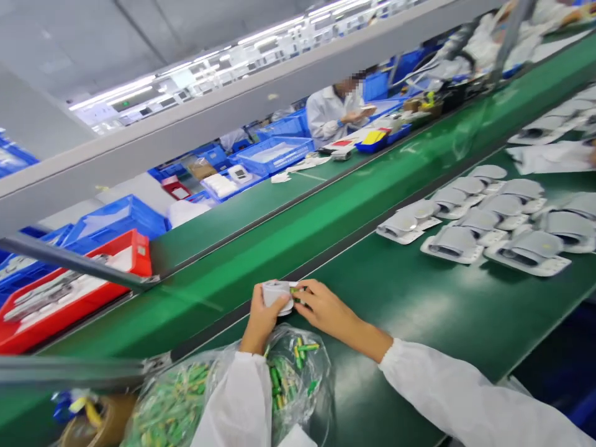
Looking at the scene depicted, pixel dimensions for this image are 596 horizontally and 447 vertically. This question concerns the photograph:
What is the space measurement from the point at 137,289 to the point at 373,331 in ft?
2.505

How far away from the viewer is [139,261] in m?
0.726

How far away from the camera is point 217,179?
5.142 feet

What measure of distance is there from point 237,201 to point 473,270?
97.0 cm

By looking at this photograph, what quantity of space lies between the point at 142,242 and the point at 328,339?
3.175 feet

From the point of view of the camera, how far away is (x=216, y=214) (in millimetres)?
964

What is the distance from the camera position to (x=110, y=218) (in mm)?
1336

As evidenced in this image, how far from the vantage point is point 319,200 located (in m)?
0.792

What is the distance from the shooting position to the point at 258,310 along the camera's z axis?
40.0 centimetres

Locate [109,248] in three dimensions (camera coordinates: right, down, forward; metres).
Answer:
(-1.000, 0.171, 0.943)

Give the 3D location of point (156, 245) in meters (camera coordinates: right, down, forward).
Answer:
(-0.672, 0.139, 0.862)

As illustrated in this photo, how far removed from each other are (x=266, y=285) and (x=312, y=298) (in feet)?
0.350

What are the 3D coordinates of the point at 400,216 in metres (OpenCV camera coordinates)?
(0.252, -0.023, 0.511)

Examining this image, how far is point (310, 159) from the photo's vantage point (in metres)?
1.104

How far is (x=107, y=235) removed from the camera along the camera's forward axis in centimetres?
99.8

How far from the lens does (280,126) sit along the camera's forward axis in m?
2.545

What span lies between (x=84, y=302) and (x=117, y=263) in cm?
32.0

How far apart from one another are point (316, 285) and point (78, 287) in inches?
43.53
